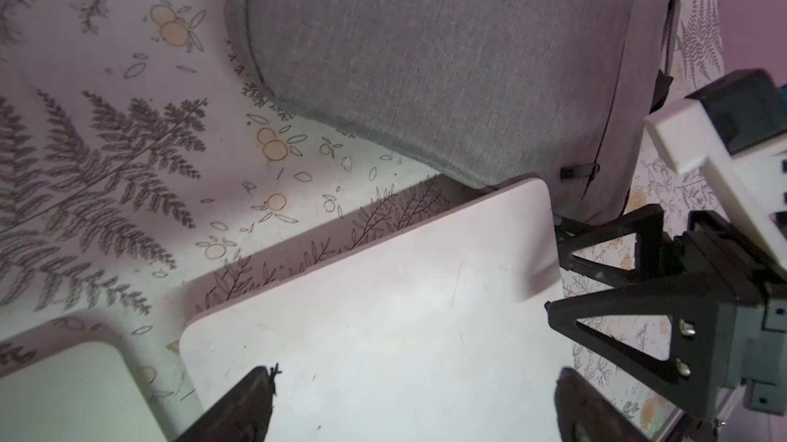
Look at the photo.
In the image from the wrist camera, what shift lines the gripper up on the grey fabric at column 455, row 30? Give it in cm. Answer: 1.8 right and 8.4 up
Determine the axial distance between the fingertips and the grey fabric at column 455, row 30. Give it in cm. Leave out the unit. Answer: 12.2
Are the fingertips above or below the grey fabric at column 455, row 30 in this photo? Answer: below
